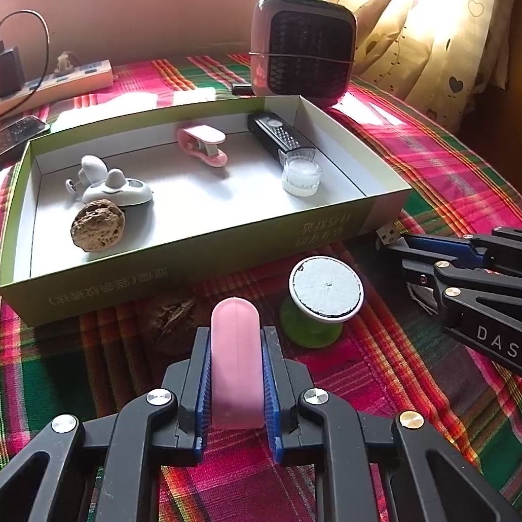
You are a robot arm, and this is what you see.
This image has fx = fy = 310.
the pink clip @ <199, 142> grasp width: 0.026 metres.
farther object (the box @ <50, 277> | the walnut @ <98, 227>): The walnut.
